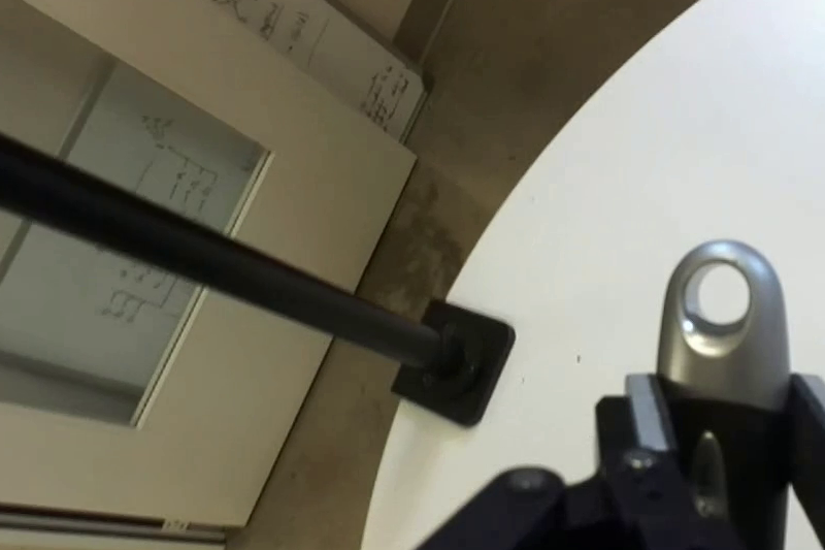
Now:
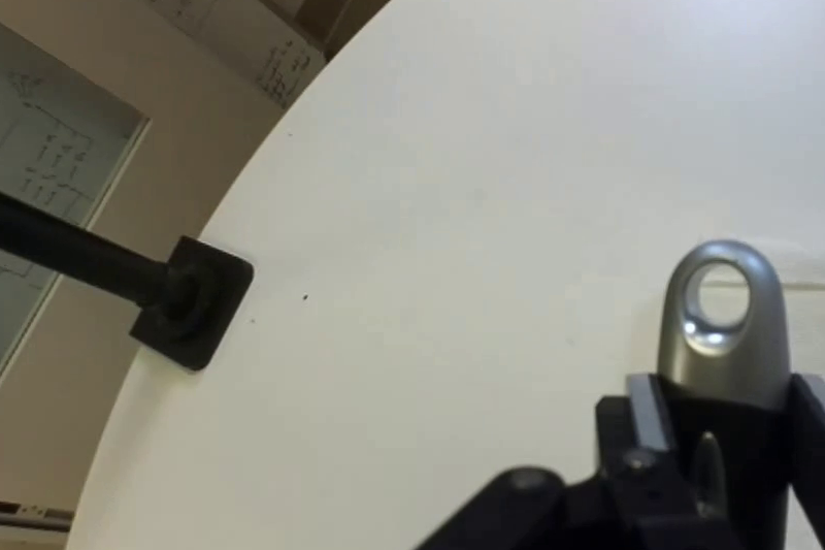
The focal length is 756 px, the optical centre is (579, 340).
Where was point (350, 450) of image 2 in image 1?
hidden
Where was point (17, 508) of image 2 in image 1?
[162, 522]
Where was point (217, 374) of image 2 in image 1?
[490, 430]
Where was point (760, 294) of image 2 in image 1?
moved
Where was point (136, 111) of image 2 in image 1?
[258, 146]
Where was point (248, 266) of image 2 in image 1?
[507, 327]
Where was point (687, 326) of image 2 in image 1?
moved
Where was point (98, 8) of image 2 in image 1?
[225, 49]
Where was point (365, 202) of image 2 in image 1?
[627, 265]
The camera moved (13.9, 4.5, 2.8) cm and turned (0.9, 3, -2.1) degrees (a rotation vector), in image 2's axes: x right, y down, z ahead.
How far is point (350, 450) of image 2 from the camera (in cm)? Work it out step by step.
Match in image 1: hidden, so can't triangulate
Depth ≈ 40.8 cm
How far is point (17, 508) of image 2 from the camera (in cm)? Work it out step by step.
Match in image 1: (162, 522)
Lens distortion: small
With the camera's turn undone = (162, 522) rotated by (-0.9, -3, 2.1) degrees = (100, 524)
Shift in x = 100 − 17 = 83 px
Pixels from centre = 100 − 579 = -479 px
Depth = (focal length × move right − pixels from centre × move ahead) ÷ shift = (756 × 13.9 − (-479) × 2.8) ÷ 83 = (10508.4 − (-1341.2)) ÷ 83 = 11849.6 ÷ 83 = 142.8 cm
